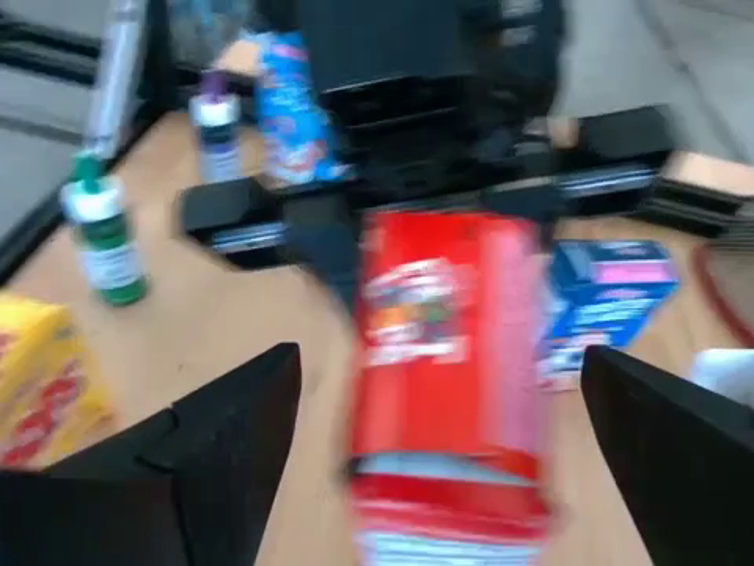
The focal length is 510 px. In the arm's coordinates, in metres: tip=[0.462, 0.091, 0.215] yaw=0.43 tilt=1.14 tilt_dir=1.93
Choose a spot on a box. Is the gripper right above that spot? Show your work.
Box: at (440, 340)
Spot straight below the gripper: (448, 365)
Gap right in the picture ≈ -0.004 m
Gap up in the picture ≈ 0.002 m
Picture right, in the arm's axes = (cos(yaw), sin(yaw)) = (cos(0.43), sin(0.43)) = (0.909, 0.417)
Picture up, in the arm's axes = (-sin(yaw), cos(yaw)) = (-0.417, 0.909)
Move = gap right · picture right + gap up · picture up = -0.004 · (0.909, 0.417) + 0.002 · (-0.417, 0.909) = (-0.004, 0.000) m
Goal = tip + move = (0.462, 0.091) + (-0.004, 0.000) = (0.458, 0.091) m
Distance to move = √((-0.004)² + 0.000²) = 0.004 m
Lined up (within 0.02 m)? 0.004 < 0.02, so yes
